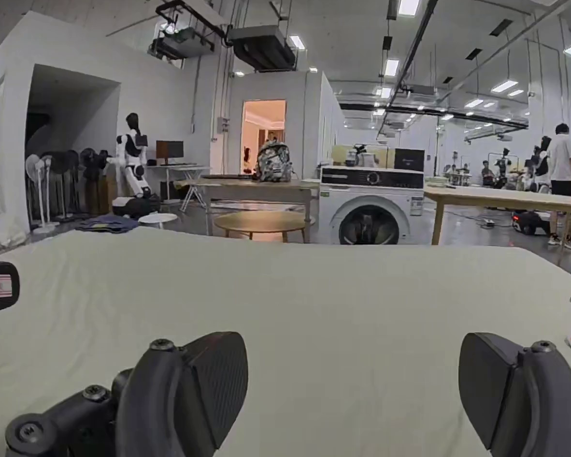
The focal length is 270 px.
Query: How far is the spot at (190, 334) from me, looking through this camera?
Result: Roughly 1.6 feet.
Query: What's the distance between the spot at (381, 14) and the spot at (190, 334)?
Result: Roughly 27.5 feet.
Query: Estimate the real-world distance between the spot at (209, 172) and the spot at (494, 80).
Result: Roughly 28.5 feet.
Query: How much distance separates the camera from the spot at (381, 14)?
Result: Roughly 18.6 feet.
Query: From the camera's viewpoint, is the spot at (209, 172) closer in than the spot at (289, 197)? (yes/no)
Result: No.
Query: I need to know if the spot at (236, 141) is closer than 31 feet to the camera. (yes/no)
Result: Yes.
Query: Estimate depth: the spot at (494, 80).
Result: Roughly 19.2 feet.
